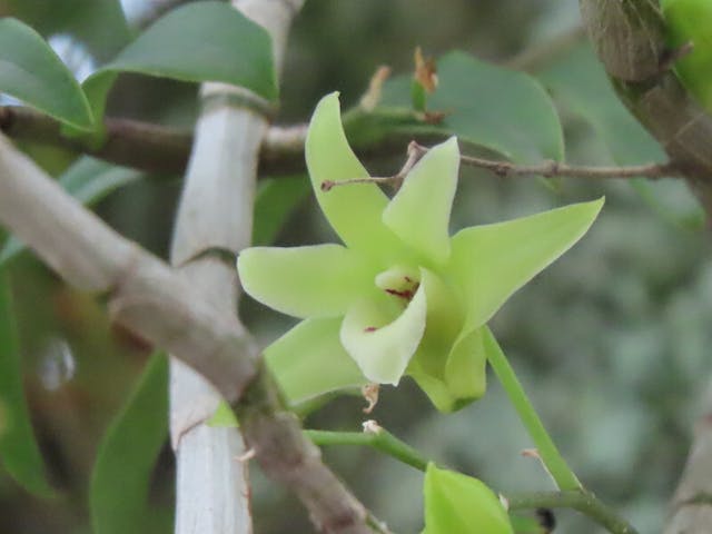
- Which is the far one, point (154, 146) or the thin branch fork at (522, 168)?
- Of point (154, 146) and the thin branch fork at (522, 168), the camera is farther from point (154, 146).
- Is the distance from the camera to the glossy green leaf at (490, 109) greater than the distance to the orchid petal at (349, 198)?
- yes
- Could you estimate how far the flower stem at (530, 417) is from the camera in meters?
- The flower stem at (530, 417) appears at a camera distance of 0.110 m.
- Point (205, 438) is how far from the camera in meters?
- In this image, the depth of point (205, 438) is roughly 0.124 m.
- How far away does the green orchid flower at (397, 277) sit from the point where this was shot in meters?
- The z-distance from the camera to the green orchid flower at (397, 277) is 0.110 m.
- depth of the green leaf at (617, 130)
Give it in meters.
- The camera depth at the green leaf at (617, 130) is 0.159 m.
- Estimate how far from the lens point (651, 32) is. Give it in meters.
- Relative to the camera, point (651, 32) sits at a depth of 0.114 m.
